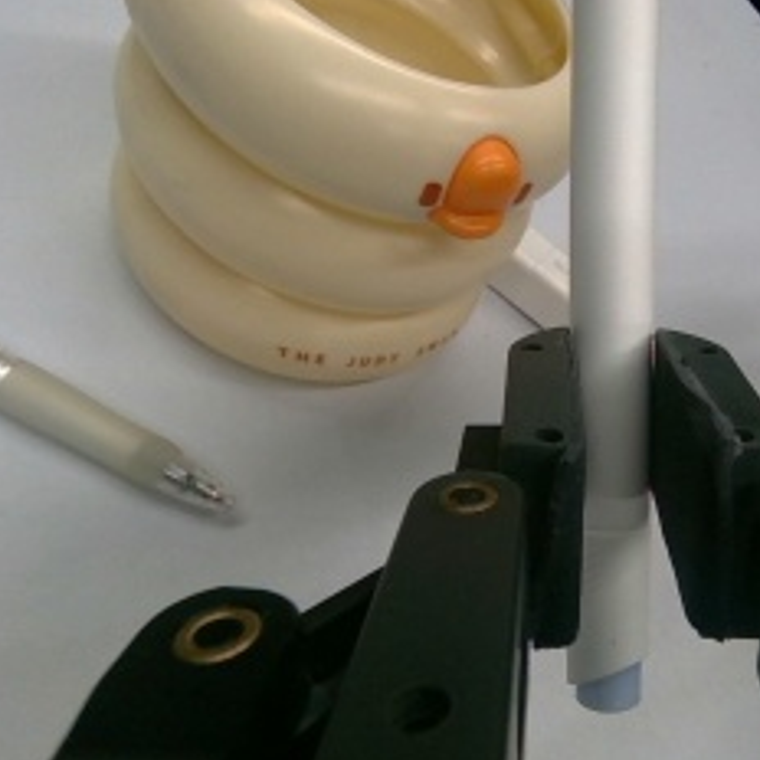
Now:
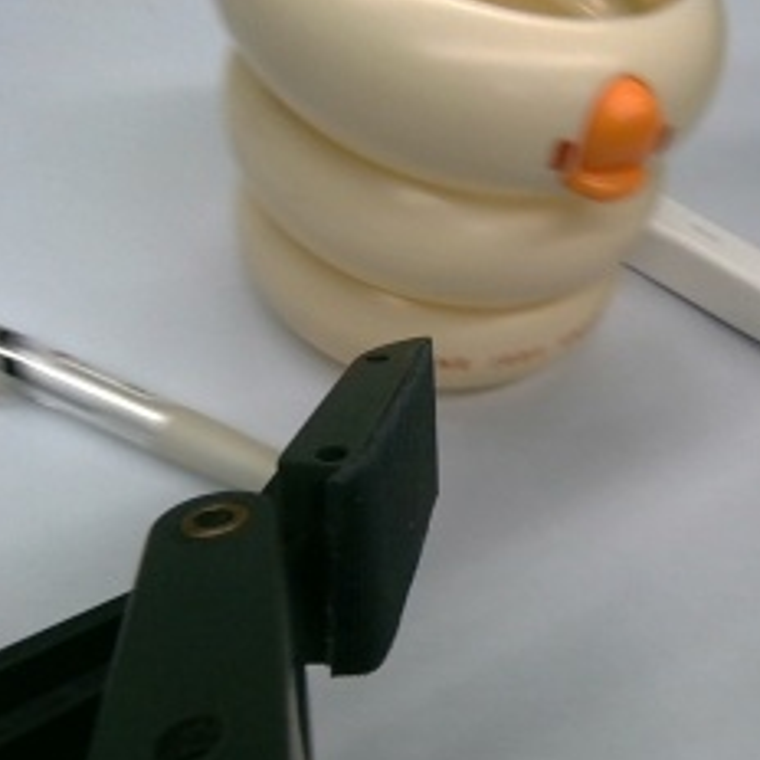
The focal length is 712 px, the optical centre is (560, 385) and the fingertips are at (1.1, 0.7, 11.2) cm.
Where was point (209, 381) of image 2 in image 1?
[59, 341]
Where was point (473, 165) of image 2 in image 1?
[351, 189]
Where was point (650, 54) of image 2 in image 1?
[517, 121]
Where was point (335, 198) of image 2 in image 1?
[218, 192]
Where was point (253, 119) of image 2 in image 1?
[145, 102]
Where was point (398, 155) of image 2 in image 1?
[285, 168]
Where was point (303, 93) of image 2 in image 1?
[197, 94]
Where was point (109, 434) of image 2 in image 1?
out of view
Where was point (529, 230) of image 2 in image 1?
[396, 251]
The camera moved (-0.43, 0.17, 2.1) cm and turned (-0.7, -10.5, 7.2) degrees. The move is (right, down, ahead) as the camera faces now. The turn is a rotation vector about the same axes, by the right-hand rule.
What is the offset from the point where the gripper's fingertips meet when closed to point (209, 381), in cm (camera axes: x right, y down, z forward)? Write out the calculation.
In image 1: (59, 341)
Lens distortion: small
With the camera's turn undone = (59, 341) rotated by (0.7, 10.5, -7.2) degrees = (231, 386)
Disparity in x = 231 - 209 = 22 px
Pixels from centre = 231 - 560 = -329 px
Depth = (focal length · move right - pixels from centre · move ahead) / disparity = (712 · (-0.43) - (-329) · 2.1) / 22 = (-306.16 - (-690.9)) / 22 = 384.74 / 22 = 17.5 cm
Right of the camera = (x - centre x) · depth / focal length = (209 - 560) · 17.5 / 712 = -8.6 cm
Down from the camera = (y - centre y) · depth / focal length = (381 - 385) · 17.5 / 712 = -0.1 cm
Offset = (right, down, depth) - fingertips = (-8.6, -0.1, 17.5) - (1.1, 0.7, 11.2) = (-9.7, -0.8, 6.3) cm
Between the fingers? no
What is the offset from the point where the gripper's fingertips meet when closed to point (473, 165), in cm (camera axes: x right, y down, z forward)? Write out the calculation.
In image 1: (351, 189)
Lens distortion: small
With the camera's turn undone = (351, 189) rotated by (0.7, 10.5, -7.2) degrees = (464, 206)
Disparity in y = 206 - 165 = 41 px
Pixels from centre = 206 - 385 = -179 px
Depth = (focal length · move down - pixels from centre · move ahead) / disparity = (712 · 0.17 - (-179) · 2.1) / 41 = (121.04 - (-375.9)) / 41 = 496.94 / 41 = 12.1 cm
Right of the camera = (x - centre x) · depth / focal length = (473 - 560) · 12.1 / 712 = -1.5 cm
Down from the camera = (y - centre y) · depth / focal length = (165 - 385) · 12.1 / 712 = -3.7 cm
Offset = (right, down, depth) - fingertips = (-1.5, -3.7, 12.1) - (1.1, 0.7, 11.2) = (-2.6, -4.4, 0.9) cm
Between the fingers? no
